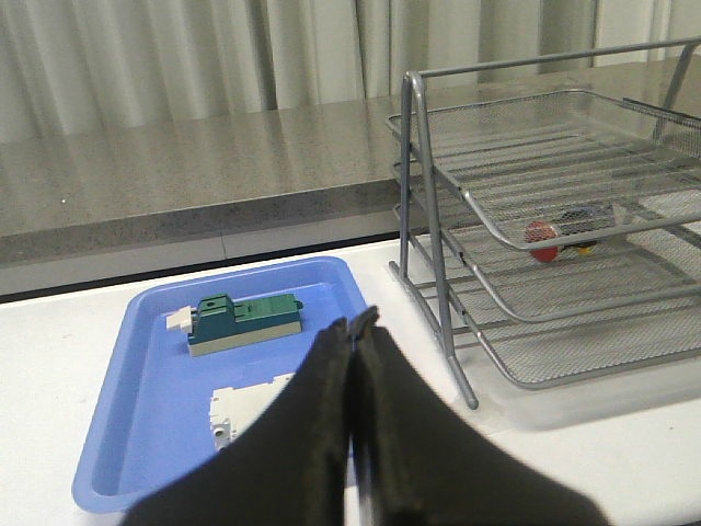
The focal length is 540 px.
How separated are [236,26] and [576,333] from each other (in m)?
0.947

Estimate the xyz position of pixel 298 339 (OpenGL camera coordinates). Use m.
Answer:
(-0.057, -0.108, -0.577)

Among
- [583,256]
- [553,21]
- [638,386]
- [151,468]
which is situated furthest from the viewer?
[553,21]

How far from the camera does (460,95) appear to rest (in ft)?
3.915

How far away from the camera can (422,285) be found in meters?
0.626

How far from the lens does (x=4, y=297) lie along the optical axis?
2.377ft

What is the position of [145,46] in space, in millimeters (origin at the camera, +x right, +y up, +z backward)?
(-437, 407, -1149)

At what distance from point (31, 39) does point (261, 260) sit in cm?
74.2

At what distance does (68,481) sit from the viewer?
43.8 cm

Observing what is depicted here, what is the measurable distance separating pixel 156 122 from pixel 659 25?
1202 millimetres

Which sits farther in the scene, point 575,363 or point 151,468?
point 575,363

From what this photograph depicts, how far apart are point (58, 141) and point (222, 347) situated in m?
0.817

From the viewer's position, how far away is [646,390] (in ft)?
1.507

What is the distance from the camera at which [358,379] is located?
0.341ft

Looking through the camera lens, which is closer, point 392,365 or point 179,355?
point 392,365

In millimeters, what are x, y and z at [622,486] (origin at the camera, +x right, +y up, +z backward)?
(192, -175, -383)

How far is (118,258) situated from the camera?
0.727 meters

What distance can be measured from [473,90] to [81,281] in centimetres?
90.2

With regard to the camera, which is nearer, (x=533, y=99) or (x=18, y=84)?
(x=533, y=99)

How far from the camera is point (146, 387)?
527 mm

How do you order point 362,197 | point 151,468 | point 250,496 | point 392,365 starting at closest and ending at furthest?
point 250,496, point 392,365, point 151,468, point 362,197

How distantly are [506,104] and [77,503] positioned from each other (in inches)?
23.75

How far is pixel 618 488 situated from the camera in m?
0.381
